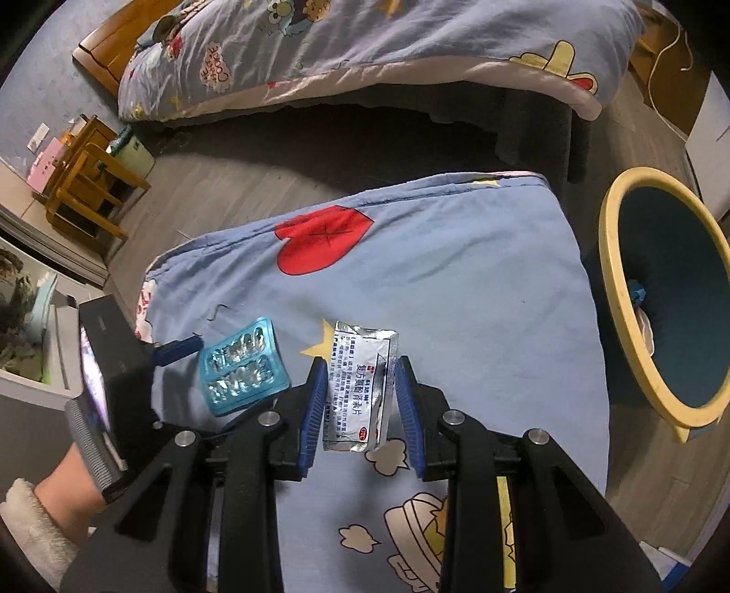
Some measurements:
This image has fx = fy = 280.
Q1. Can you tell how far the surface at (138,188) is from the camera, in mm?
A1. About 1012 millimeters.

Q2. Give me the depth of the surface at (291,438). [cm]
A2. Roughly 7.2 centimeters.

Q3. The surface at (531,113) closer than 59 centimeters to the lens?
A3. yes

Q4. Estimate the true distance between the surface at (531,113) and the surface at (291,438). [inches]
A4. About 16.7 inches.

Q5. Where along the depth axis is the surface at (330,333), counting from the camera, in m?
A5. Roughly 0.223 meters.

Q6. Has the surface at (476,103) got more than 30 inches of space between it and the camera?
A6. no

